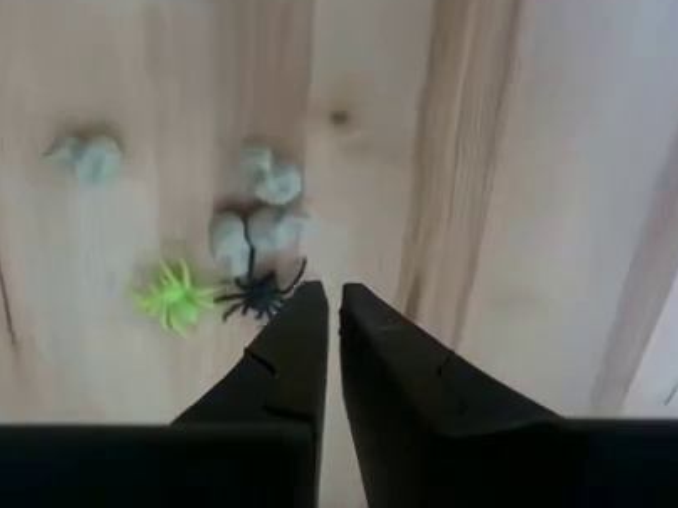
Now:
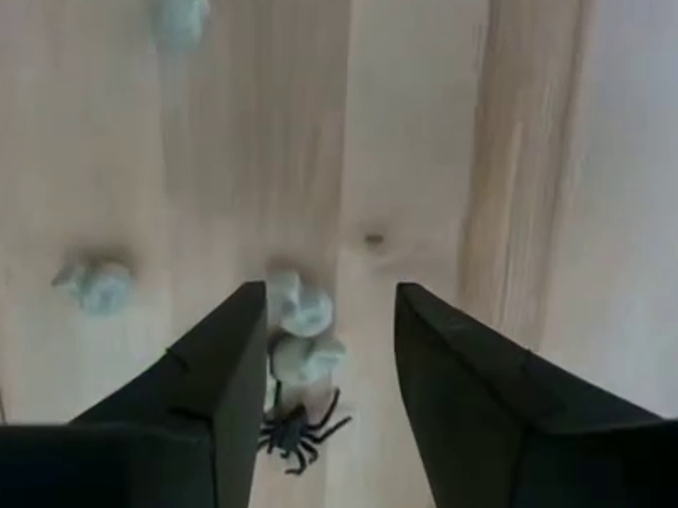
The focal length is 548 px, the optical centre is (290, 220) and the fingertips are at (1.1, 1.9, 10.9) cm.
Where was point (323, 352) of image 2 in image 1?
[292, 218]
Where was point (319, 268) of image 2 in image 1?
[289, 144]
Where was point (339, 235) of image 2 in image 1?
[308, 113]
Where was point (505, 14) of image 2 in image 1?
out of view
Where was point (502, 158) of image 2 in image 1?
[456, 47]
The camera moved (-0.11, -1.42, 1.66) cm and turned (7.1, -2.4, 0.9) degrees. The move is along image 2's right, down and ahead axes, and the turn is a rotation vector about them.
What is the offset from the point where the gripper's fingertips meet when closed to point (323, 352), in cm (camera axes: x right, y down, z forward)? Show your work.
Same point in image 1: (292, 218)
Lens distortion: small
Without the rotation = (292, 218) rotated by (-7.1, 2.4, -0.9) degrees = (316, 286)
Shift in y = 286 − 352 = -66 px
Pixels from centre = 286 − 220 = 66 px
Depth = (focal length × move down − pixels from centre × move ahead) ÷ shift = (548 × (-1.42) − 66 × 1.66) ÷ (-66) = (-778.16 − 109.56) ÷ (-66) = -887.72 ÷ (-66) = 13.5 cm
Right of the camera = (x − centre x) × depth ÷ focal length = (323 − 290) × 13.5 ÷ 548 = 0.8 cm
Down from the camera = (y − centre y) × depth ÷ focal length = (352 − 220) × 13.5 ÷ 548 = 3.3 cm
Offset = (right, down, depth) − fingertips = (0.8, 3.3, 13.5) − (1.1, 1.9, 10.9) = (-0.3, 1.4, 2.6) cm
If I closed now, would that point be between the fingertips? no
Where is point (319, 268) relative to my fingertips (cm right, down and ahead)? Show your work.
Same point in image 1: (289, 144)
Lens distortion: small
Without the rotation = (289, 144) rotated by (-7.1, 2.4, -0.9) degrees = (311, 212)
Shift in y = 212 − 268 = -56 px
Pixels from centre = 212 − 220 = -8 px
Depth = (focal length × move down − pixels from centre × move ahead) ÷ shift = (548 × (-1.42) − (-8) × 1.66) ÷ (-56) = (-778.16 − (-13.28)) ÷ (-56) = -764.88 ÷ (-56) = 13.7 cm
Right of the camera = (x − centre x) × depth ÷ focal length = (319 − 290) × 13.7 ÷ 548 = 0.7 cm
Down from the camera = (y − centre y) × depth ÷ focal length = (268 − 220) × 13.7 ÷ 548 = 1.2 cm
Offset = (right, down, depth) − fingertips = (0.7, 1.2, 13.7) − (1.1, 1.9, 10.9) = (-0.4, -0.7, 2.8) cm
If I closed now, would that point be between the fingertips? no
